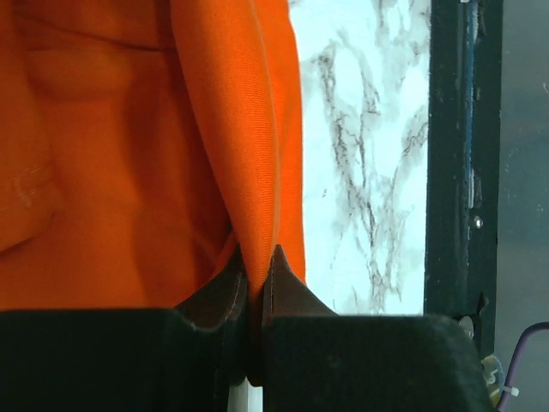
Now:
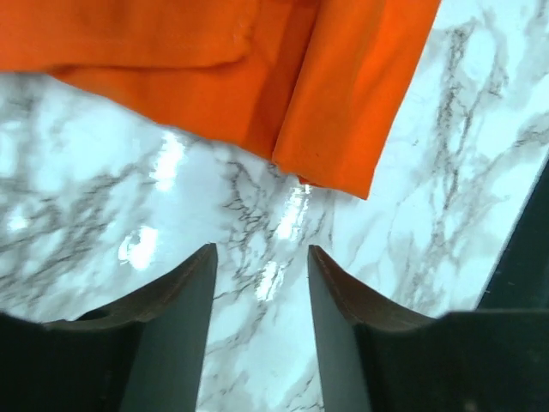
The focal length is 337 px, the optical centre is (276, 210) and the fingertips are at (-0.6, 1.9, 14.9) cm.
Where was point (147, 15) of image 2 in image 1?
out of view
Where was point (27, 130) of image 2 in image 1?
out of view
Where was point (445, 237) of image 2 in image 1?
[381, 273]
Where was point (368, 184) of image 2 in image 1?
[303, 264]
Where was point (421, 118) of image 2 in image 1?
[321, 164]
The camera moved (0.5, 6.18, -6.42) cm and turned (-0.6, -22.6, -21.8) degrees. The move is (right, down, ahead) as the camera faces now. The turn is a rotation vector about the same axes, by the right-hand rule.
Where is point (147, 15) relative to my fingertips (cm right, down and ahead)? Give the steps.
In image 1: out of view, so can't triangulate
Estimated depth ≈ 17.8 cm
Right of the camera = (x - centre x) * depth / focal length = (147 - 276) * 17.8 / 337 = -6.8 cm
Down from the camera = (y - centre y) * depth / focal length = (15 - 210) * 17.8 / 337 = -10.3 cm
From the fingertips = (right, down, depth) - fingertips = (-6.8, -10.3, 17.8) - (-0.6, 1.9, 14.9) = (-6.2, -12.2, 2.9) cm
Between the fingers? no
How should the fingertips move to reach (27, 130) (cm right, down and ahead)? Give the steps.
In image 1: out of view, so can't triangulate
Estimated depth ≈ 19.2 cm
Right of the camera ≈ -14.4 cm
Down from the camera ≈ -4.6 cm
From the fingertips = (right, down, depth) - fingertips = (-14.4, -4.6, 19.2) - (-0.6, 1.9, 14.9) = (-13.8, -6.5, 4.3) cm
Between the fingers? no
